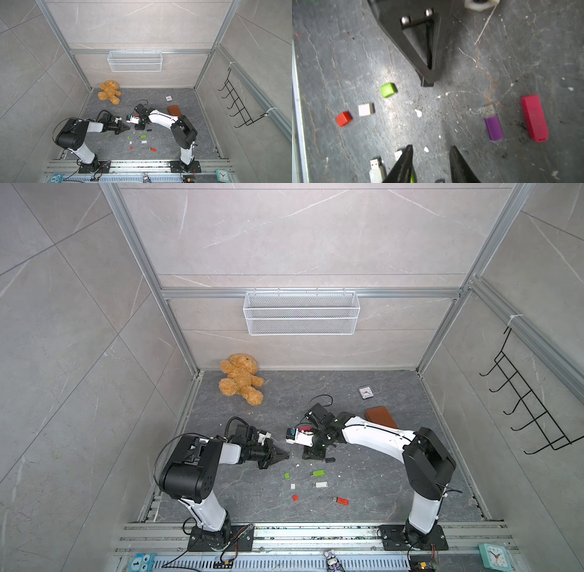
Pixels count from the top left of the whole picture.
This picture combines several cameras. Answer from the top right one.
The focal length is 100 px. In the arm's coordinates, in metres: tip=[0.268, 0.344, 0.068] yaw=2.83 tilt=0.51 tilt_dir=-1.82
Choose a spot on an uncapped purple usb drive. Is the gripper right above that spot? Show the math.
Uncapped purple usb drive: at (493, 125)
Where the gripper would land: (435, 130)
Offset right in the image ≈ 0.081 m
Offset up in the image ≈ 0.010 m
Image right, in the arm's axes = (cos(yaw), sin(yaw)) = (cos(2.83), sin(2.83)) = (-0.952, 0.307)
Image up, in the arm's axes = (-sin(yaw), cos(yaw)) = (-0.307, -0.952)
Move = offset right * image right + offset up * image up = 0.081 * (-0.952, 0.307) + 0.010 * (-0.307, -0.952) = (-0.080, 0.015) m
Goal = tip + move = (0.268, 0.344) + (-0.080, 0.015) = (0.188, 0.359) m
Length of the move = sqrt((-0.080)^2 + 0.015^2) = 0.081 m
Lined up (within 0.02 m)? 0.081 >= 0.02, so no
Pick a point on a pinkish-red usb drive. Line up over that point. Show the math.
Pinkish-red usb drive: at (534, 117)
Where the gripper would land: (435, 130)
Offset right in the image ≈ 0.135 m
Offset up in the image ≈ 0.021 m
Image right, in the arm's axes = (cos(yaw), sin(yaw)) = (cos(2.83), sin(2.83)) = (-0.952, 0.307)
Image up, in the arm's axes = (-sin(yaw), cos(yaw)) = (-0.307, -0.952)
Move = offset right * image right + offset up * image up = 0.135 * (-0.952, 0.307) + 0.021 * (-0.307, -0.952) = (-0.135, 0.021) m
Goal = tip + move = (0.268, 0.344) + (-0.135, 0.021) = (0.133, 0.365) m
Length of the move = sqrt((-0.135)^2 + 0.021^2) = 0.137 m
Lined up already (within 0.02 m)? 0.137 >= 0.02, so no
